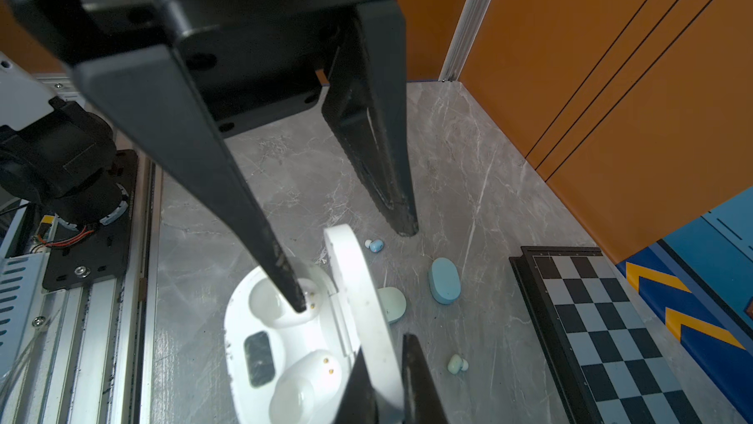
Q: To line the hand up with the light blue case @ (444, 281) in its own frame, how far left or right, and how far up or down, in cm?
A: 8 right / 20 down
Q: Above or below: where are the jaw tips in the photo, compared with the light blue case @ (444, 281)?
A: below
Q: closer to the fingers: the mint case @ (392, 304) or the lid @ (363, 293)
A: lid
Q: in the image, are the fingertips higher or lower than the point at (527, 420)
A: higher
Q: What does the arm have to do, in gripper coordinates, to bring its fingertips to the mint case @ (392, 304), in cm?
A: 1 right / 20 down / 20 forward
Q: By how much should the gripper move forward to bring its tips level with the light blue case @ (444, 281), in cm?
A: 24
